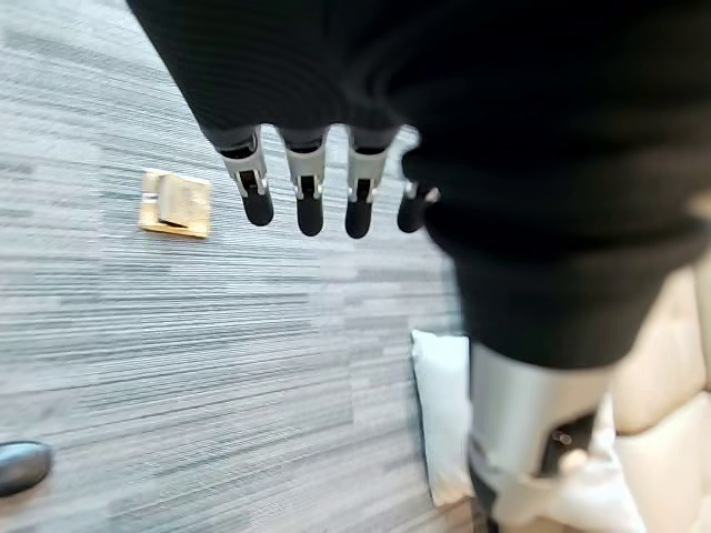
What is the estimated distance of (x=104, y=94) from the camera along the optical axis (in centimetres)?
59.8

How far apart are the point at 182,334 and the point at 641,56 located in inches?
26.10

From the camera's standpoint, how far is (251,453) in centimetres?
61.7

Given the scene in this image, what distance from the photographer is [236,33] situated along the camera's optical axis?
60 mm

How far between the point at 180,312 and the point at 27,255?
0.716 ft

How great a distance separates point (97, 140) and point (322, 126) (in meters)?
0.687

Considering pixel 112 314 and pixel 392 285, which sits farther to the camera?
pixel 392 285

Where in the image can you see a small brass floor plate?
(176, 203)

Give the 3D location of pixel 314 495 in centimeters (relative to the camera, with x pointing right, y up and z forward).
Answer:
(-9.1, -39.9, 66.2)

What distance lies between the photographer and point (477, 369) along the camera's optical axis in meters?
0.065

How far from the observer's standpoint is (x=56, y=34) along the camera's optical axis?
573 mm

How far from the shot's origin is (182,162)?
2.131ft

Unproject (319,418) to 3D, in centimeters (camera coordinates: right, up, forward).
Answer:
(-8.8, -26.6, 70.0)

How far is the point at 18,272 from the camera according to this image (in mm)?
492

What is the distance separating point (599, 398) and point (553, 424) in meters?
0.012

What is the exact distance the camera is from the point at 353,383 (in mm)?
761

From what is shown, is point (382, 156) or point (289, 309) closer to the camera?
point (382, 156)

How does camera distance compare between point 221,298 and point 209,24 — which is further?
point 221,298
